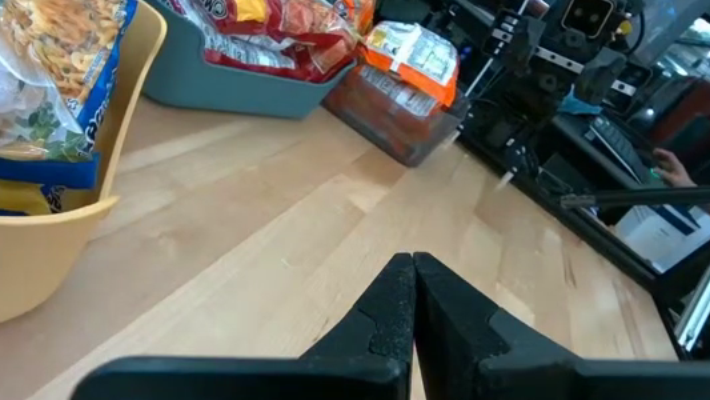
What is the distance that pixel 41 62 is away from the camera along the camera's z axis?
0.166m

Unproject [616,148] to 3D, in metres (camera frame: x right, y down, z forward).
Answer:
(0.675, -0.133, 1.083)

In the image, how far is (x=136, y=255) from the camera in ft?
0.772

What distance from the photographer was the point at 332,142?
45.8cm

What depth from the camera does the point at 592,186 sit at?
104.2 cm

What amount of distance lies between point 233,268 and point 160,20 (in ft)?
0.518

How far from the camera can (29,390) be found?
16.9 cm

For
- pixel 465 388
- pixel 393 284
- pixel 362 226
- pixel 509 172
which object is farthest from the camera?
pixel 509 172

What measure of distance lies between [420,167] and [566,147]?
699mm

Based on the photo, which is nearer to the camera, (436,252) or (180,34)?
(180,34)

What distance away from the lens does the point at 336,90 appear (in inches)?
19.63

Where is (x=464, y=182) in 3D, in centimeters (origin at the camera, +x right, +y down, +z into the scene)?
(14.9, -2.5, 58.4)

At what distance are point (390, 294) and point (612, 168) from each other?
110.9cm

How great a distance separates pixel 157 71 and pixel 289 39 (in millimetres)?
111

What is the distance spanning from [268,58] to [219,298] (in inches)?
8.45

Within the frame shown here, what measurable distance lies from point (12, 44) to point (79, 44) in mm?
29

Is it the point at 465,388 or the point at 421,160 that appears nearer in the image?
the point at 465,388

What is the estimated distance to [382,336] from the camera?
0.064m

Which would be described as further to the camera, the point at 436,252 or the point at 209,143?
the point at 436,252

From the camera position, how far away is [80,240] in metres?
0.162

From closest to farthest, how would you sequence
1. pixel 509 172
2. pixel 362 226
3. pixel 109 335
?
pixel 109 335 < pixel 362 226 < pixel 509 172

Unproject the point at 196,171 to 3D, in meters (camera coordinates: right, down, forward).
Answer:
(-0.113, -0.020, 0.310)

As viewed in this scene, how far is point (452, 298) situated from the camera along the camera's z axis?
0.078m
